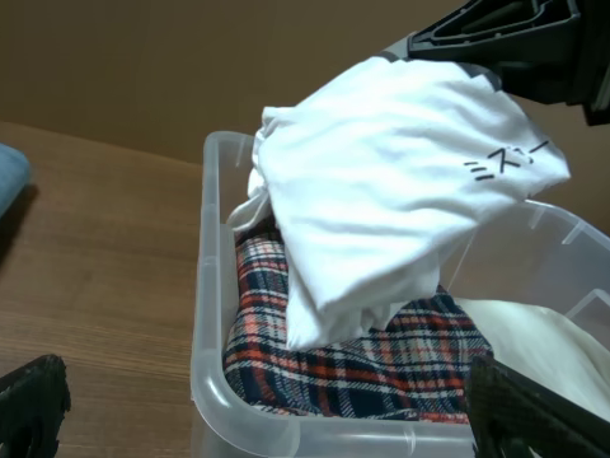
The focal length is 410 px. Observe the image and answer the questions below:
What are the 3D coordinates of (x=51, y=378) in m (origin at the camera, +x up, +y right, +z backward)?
(-0.032, -0.055, -0.084)

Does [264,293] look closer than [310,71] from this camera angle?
Yes

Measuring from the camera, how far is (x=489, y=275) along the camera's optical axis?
0.48 m

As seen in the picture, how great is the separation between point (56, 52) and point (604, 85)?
21.85 inches

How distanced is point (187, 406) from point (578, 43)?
292 mm

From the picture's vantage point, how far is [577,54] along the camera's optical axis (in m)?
0.20

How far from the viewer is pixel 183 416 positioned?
10.11 inches

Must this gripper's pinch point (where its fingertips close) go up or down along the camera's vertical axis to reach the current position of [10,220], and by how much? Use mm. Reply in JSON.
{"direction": "up", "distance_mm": 42}

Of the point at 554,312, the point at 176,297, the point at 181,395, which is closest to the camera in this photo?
the point at 181,395

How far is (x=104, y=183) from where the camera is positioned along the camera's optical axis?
1.537 ft

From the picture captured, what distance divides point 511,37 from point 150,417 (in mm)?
289

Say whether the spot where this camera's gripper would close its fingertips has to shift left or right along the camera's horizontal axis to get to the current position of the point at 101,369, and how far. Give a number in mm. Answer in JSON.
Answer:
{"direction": "left", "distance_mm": 128}

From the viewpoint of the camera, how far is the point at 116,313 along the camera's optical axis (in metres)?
0.31

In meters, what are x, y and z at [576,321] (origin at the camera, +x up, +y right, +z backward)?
(-0.089, 0.261, -0.419)

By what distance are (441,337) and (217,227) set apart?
0.503 ft

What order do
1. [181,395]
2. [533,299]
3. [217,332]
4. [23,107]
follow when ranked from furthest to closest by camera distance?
[23,107]
[533,299]
[181,395]
[217,332]

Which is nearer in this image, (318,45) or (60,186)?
(60,186)

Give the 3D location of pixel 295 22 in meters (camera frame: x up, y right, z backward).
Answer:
(0.259, -0.013, -0.516)

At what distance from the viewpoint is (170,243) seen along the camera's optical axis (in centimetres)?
40.9

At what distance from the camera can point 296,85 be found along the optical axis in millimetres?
559

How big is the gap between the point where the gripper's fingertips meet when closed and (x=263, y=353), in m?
0.11

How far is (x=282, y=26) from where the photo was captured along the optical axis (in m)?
0.52

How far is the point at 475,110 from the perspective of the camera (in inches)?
7.89

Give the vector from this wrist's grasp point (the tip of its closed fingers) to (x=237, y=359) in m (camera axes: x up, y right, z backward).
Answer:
(-0.027, -0.023, -0.096)

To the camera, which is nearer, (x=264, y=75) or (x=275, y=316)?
(x=275, y=316)

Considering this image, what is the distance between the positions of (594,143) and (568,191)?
3.31 inches

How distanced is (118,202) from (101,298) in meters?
0.16
